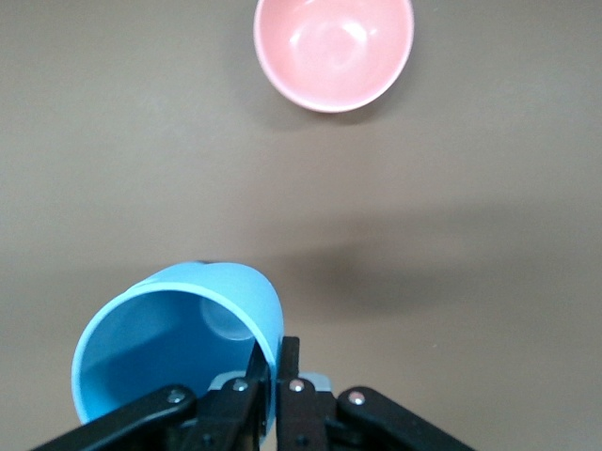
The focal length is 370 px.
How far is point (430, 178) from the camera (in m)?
0.386
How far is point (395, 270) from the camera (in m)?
0.404
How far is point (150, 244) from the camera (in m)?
0.398
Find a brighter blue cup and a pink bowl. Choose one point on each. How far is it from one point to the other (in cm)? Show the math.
Brighter blue cup: pixel (186, 326), depth ≈ 22.0 cm
Pink bowl: pixel (331, 54), depth ≈ 35.1 cm
Difference in the image plane ≈ 24.9 cm
Depth difference = 35.1 - 22.0 = 13.1 cm
Straight-line distance = sqrt(difference in the image plane^2 + depth difference^2) = sqrt(24.9^2 + 13.1^2) = 28.1 cm
